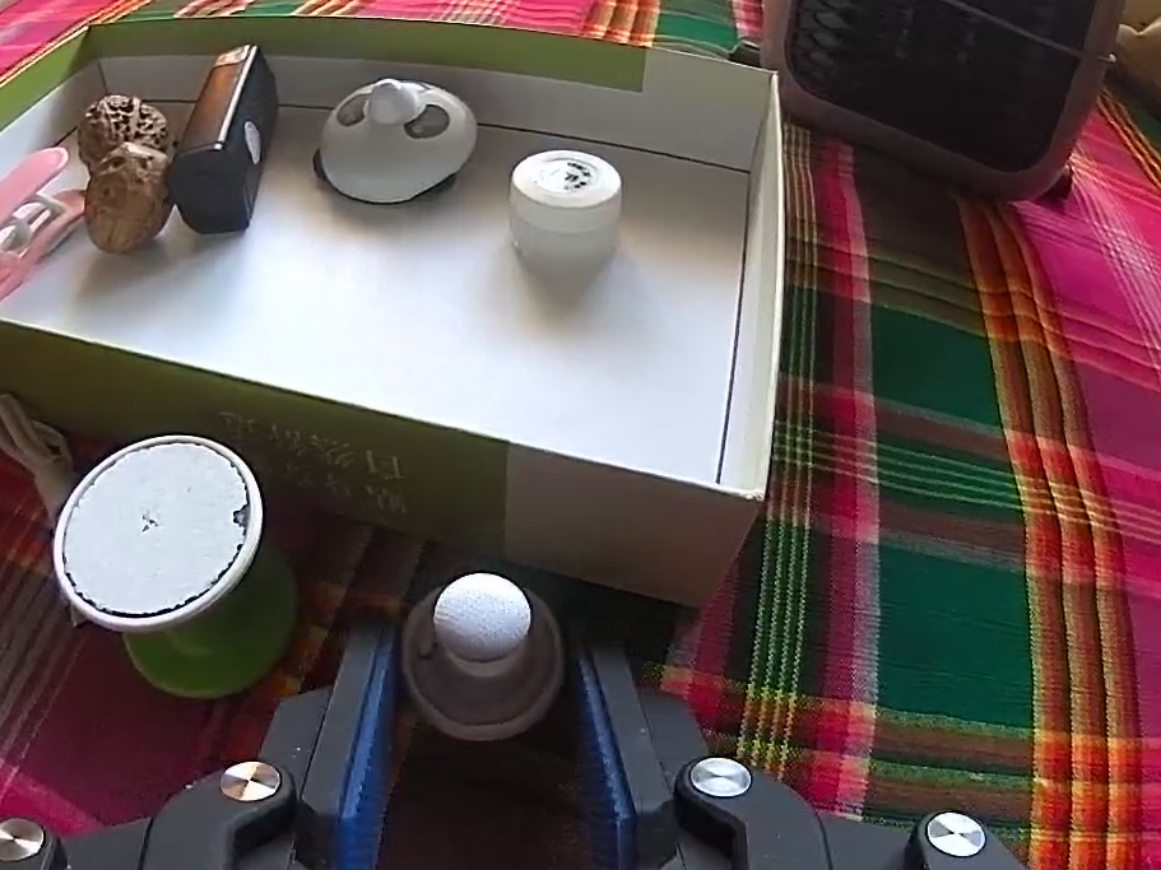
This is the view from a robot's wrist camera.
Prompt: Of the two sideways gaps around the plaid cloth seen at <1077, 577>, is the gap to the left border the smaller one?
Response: no

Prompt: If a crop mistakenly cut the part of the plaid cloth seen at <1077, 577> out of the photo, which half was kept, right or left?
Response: left

